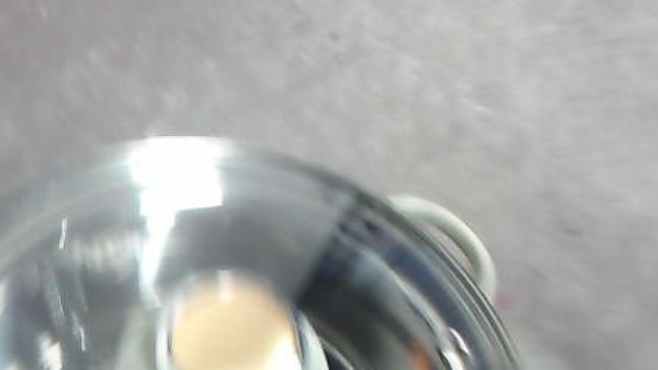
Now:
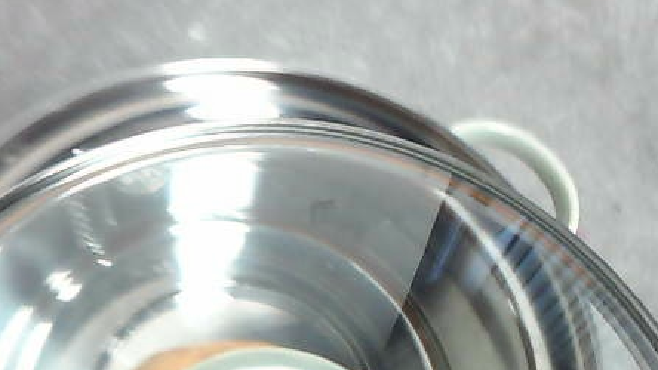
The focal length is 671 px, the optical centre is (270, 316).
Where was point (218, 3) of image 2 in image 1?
[171, 111]
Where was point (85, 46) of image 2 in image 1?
[52, 152]
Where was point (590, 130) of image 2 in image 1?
[507, 207]
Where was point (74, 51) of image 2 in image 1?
[42, 156]
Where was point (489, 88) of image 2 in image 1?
[415, 174]
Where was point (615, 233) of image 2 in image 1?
[537, 295]
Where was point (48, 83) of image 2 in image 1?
[18, 185]
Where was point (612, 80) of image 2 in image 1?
[522, 163]
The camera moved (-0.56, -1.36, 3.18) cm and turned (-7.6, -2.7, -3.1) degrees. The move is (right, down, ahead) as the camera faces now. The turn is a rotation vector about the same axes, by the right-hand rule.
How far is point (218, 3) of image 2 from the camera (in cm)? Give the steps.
In image 1: (171, 111)
Lens distortion: small
Corrected for the turn = (171, 111) rotated by (7.6, 2.7, 3.1) degrees = (213, 6)
Disparity in x = 213 - 218 = -5 px, too small to triangulate
Depth by eye ~ 43.6 cm
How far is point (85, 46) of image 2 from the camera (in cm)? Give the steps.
In image 1: (52, 152)
Lens distortion: small
Corrected for the turn = (52, 152) rotated by (7.6, 2.7, 3.1) degrees = (90, 46)
Disparity in x = 90 - 85 = 5 px, too small to triangulate
Depth by eye ~ 41.3 cm
